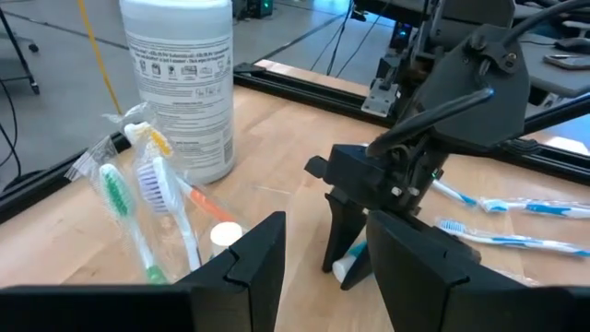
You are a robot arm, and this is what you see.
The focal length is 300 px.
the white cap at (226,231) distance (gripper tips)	125 millimetres.
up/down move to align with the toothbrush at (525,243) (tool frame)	Down by 153 millimetres.
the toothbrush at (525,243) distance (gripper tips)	375 millimetres.
